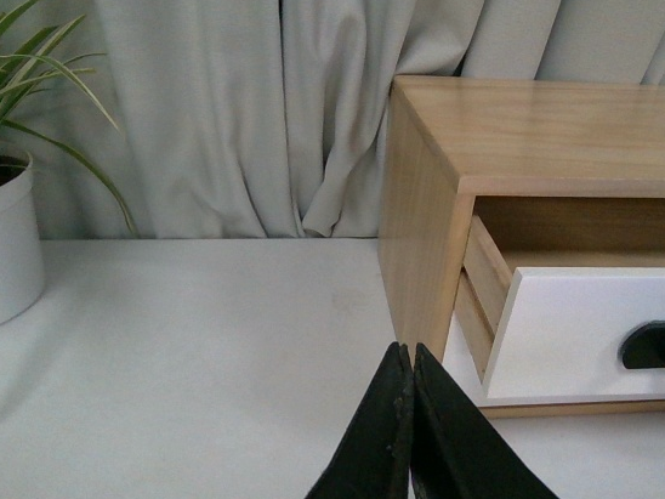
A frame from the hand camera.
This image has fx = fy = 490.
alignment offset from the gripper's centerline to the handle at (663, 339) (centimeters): 13.4 to the right / 7.4 down
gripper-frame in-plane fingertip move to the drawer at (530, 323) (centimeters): 6.9 to the right / 6.4 down
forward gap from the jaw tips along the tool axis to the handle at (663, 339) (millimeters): 100
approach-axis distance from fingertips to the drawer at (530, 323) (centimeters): 9.9
